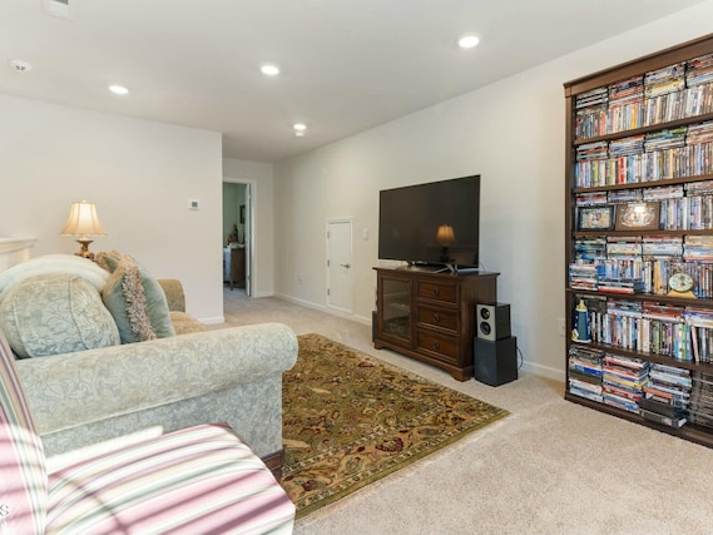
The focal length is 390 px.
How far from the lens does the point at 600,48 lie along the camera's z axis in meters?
2.74

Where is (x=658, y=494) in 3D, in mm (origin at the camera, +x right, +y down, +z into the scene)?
(1313, 986, 1656)

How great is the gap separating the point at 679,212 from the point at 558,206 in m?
0.84

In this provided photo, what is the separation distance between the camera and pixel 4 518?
2.40 ft

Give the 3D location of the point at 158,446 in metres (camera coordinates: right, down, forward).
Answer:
(-0.60, 0.54, 1.21)

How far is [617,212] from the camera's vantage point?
2.50m

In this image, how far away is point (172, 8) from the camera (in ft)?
7.79

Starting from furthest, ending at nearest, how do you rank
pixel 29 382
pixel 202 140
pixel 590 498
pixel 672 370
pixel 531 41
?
pixel 202 140 → pixel 531 41 → pixel 672 370 → pixel 590 498 → pixel 29 382

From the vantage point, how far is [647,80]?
232 cm

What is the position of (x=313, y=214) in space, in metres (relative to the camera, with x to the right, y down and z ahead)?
(-0.66, -0.82, 6.09)

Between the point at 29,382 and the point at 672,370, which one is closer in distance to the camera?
the point at 29,382

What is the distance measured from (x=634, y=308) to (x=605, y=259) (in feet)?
1.17

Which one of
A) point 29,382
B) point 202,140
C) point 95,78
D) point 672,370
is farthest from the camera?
point 202,140

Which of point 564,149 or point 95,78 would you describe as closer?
point 564,149

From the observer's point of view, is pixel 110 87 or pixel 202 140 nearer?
pixel 110 87

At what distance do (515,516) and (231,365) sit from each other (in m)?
1.28

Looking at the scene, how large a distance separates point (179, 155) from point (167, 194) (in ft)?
1.66

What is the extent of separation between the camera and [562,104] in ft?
9.69

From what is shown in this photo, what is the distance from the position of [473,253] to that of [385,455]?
67.1 inches

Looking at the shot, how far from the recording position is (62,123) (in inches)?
164

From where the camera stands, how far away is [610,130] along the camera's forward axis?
2472mm

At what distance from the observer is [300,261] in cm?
653

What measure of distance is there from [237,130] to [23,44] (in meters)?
2.32
